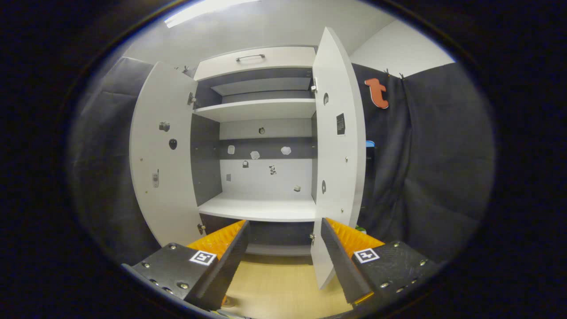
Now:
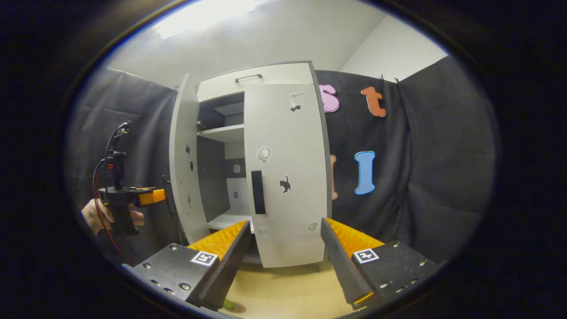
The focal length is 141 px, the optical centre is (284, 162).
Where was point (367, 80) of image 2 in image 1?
[372, 73]
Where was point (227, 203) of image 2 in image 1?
[220, 186]
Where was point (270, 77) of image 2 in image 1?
[273, 58]
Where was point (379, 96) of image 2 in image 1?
[382, 88]
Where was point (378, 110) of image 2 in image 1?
[381, 102]
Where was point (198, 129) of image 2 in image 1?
[193, 107]
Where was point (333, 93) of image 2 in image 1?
hidden
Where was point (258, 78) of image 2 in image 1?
[260, 58]
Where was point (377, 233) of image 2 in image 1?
[370, 227]
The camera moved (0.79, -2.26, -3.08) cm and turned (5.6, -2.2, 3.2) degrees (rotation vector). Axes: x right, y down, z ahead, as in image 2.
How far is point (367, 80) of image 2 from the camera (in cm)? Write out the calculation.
In image 1: (372, 73)
Lens distortion: too large to triangulate
Estimated depth ≈ 78.4 cm
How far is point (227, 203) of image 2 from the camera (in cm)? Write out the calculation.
In image 1: (220, 186)
Lens distortion: too large to triangulate
Estimated depth ≈ 76.3 cm
